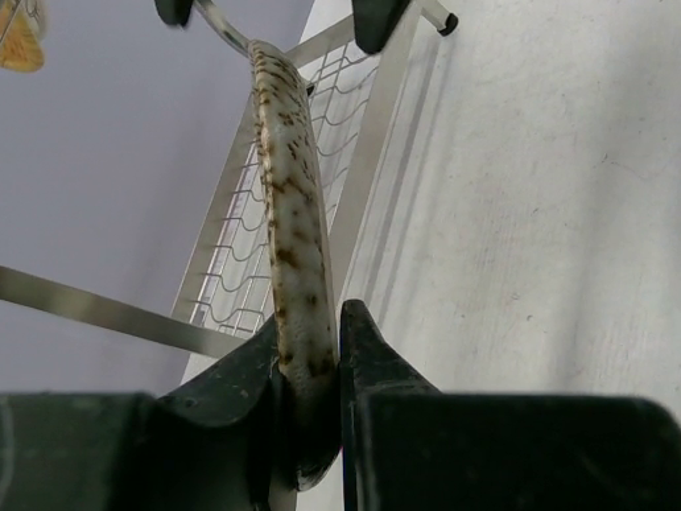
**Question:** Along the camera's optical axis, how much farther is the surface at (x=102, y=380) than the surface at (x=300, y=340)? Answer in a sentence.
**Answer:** Measured from the camera, the surface at (x=102, y=380) sits behind the surface at (x=300, y=340) by 599 millimeters.

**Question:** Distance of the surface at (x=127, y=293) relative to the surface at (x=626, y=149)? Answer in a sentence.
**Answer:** Going straight from the surface at (x=626, y=149) to the surface at (x=127, y=293) covers 624 millimeters.

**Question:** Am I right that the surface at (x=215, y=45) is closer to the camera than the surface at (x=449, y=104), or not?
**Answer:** Nope.

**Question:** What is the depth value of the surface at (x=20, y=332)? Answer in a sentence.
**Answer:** Along the camera's viewing axis, the surface at (x=20, y=332) is 638 millimeters out.

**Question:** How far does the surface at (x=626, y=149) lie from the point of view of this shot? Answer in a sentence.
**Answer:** The camera sees the surface at (x=626, y=149) at a depth of 340 millimeters.

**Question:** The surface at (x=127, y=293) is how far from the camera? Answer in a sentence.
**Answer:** The range from the camera to the surface at (x=127, y=293) is 715 millimeters.

